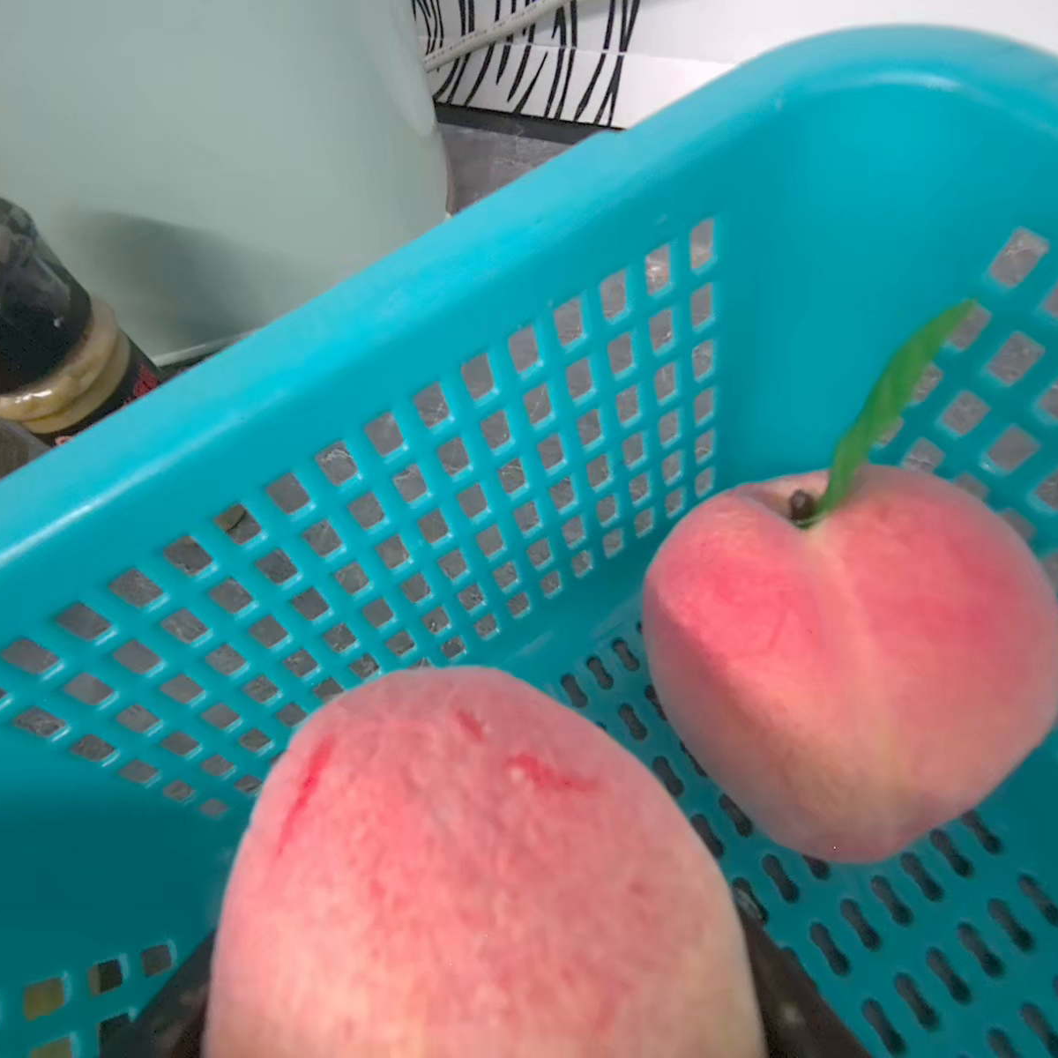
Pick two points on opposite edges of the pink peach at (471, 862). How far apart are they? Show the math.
Physical span ≈ 5.9 cm
Opposite edges: (234, 862), (716, 862)
Span in the image = 716 - 234 = 482 px
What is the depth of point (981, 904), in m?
0.134
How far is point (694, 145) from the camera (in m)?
0.109
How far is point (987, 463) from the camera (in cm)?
12.3
